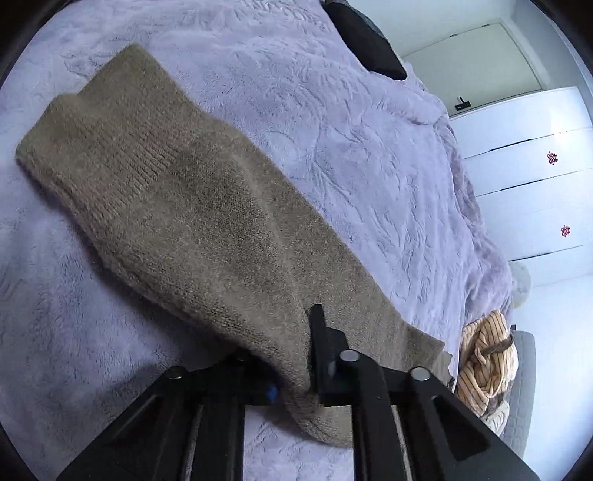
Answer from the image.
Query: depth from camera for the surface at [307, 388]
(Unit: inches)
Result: 3.0 inches.
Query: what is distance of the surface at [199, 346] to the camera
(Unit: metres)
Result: 0.084 metres.
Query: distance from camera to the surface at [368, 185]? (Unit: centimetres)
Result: 20.6 centimetres.
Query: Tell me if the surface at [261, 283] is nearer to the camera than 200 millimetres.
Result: Yes.
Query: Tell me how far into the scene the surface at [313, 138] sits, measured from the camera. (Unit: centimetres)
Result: 16.1 centimetres.
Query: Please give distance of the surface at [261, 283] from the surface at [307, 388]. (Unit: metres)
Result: 0.045 metres.
